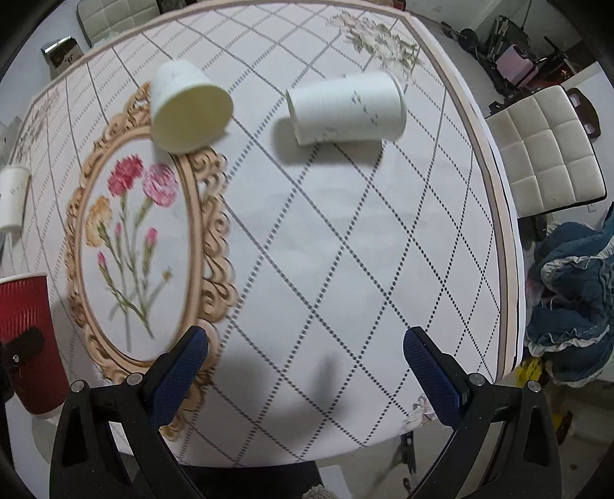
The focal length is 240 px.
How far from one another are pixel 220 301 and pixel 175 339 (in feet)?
0.185

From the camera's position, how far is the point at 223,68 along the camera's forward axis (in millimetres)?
194

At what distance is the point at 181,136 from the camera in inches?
6.28

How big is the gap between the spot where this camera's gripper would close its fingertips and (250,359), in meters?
0.086

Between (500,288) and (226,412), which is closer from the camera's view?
(226,412)

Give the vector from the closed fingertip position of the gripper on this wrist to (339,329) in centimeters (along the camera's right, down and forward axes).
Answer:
(2.9, 2.1, 6.5)

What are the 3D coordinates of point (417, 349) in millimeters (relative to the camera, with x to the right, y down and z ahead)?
(54, 42, 98)

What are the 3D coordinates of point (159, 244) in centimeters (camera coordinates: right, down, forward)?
(-12.8, -1.5, 17.9)

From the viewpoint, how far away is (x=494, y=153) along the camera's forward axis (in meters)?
0.231

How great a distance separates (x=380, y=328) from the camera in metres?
0.199

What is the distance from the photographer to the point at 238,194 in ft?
0.624

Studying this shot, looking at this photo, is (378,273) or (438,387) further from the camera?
(378,273)

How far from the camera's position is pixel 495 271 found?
0.221 meters

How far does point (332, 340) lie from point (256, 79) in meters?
0.275

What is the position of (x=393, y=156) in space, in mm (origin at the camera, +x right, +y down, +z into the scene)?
(89, -105, 210)

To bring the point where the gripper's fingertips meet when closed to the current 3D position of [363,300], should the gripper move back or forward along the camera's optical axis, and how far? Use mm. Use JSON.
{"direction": "forward", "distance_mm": 69}

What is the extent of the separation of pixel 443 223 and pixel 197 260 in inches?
9.38

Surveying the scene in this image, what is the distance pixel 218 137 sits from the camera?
19.0cm

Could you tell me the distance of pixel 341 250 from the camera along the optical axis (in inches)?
7.80

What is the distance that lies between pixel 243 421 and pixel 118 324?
152 millimetres

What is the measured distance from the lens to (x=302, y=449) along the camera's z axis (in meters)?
0.183

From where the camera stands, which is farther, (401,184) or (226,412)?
(401,184)

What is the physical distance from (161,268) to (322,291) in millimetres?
141

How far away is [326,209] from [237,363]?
0.152 m

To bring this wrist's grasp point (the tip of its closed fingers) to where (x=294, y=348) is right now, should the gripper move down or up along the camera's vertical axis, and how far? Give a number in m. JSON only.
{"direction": "down", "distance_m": 0.037}

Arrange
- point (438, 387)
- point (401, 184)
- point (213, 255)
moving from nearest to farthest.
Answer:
point (438, 387)
point (213, 255)
point (401, 184)

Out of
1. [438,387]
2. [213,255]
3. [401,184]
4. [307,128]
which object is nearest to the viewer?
[438,387]
